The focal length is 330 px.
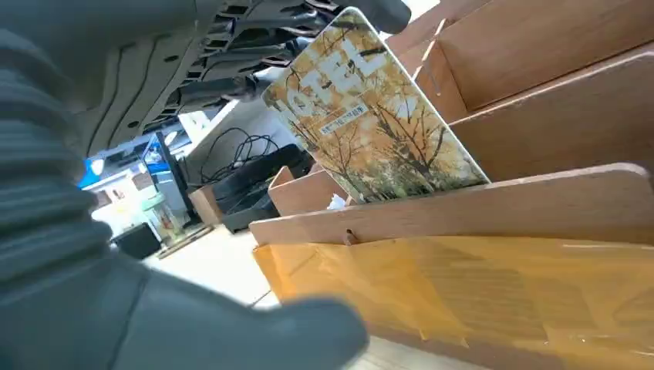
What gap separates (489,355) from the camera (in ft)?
0.38

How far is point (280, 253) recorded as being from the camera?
196mm

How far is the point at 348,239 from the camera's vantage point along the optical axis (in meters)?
0.14

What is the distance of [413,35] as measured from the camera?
22.3cm

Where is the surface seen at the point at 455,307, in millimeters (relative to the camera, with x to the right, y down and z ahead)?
(42, 41, 116)

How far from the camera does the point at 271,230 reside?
0.19 m

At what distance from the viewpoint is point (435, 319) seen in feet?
0.42

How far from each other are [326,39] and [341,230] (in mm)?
82

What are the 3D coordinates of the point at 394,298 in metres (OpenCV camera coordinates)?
(0.025, 0.045, 0.139)

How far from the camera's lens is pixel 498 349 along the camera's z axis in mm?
111

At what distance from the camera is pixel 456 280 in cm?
10.9

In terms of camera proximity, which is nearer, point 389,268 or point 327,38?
point 327,38

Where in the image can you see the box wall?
(479, 294)

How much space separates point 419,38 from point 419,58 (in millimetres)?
29

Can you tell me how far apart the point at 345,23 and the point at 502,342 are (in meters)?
0.11

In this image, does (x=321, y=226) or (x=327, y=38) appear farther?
(x=321, y=226)

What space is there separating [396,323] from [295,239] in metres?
0.07

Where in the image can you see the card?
(370,122)
